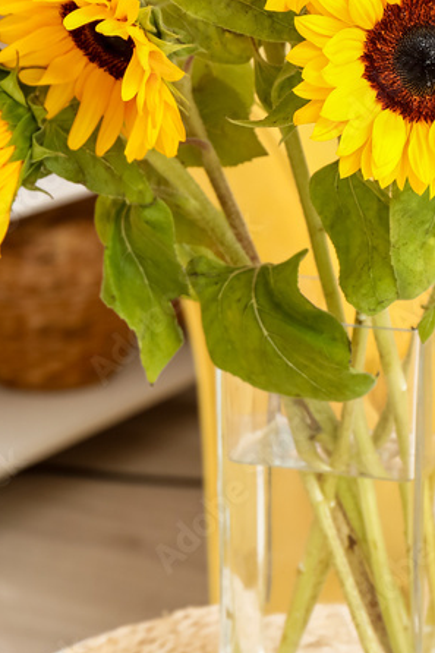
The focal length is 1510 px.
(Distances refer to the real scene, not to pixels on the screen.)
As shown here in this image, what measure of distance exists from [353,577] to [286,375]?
0.13 metres

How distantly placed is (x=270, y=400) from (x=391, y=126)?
0.22 meters

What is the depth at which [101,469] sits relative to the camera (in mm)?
2379

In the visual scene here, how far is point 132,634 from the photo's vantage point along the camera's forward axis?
0.95 meters

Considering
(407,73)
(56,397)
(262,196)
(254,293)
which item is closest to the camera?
(407,73)

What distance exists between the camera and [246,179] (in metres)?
1.36

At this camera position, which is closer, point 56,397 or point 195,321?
point 195,321

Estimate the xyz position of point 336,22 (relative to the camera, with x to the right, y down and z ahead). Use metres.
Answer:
(0.04, -0.11, 0.55)

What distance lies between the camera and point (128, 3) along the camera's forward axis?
56 centimetres

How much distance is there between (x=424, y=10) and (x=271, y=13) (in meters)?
0.07

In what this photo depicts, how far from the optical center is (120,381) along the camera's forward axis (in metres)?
2.45

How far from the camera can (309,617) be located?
0.75m

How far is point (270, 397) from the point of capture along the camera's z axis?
739mm

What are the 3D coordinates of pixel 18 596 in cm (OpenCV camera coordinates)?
(-25, 34, 195)

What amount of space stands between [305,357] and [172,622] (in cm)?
37

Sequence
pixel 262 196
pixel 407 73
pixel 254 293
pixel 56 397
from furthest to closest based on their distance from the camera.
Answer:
pixel 56 397 → pixel 262 196 → pixel 254 293 → pixel 407 73

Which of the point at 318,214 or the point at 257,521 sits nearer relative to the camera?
the point at 318,214

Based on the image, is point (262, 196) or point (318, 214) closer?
point (318, 214)

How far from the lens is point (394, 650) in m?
0.74

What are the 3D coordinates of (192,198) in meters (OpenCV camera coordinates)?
(-0.01, -0.06, 0.70)

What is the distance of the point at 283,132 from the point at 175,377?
1932 millimetres

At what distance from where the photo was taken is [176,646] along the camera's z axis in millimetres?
933

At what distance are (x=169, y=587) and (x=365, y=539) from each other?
1.28 metres
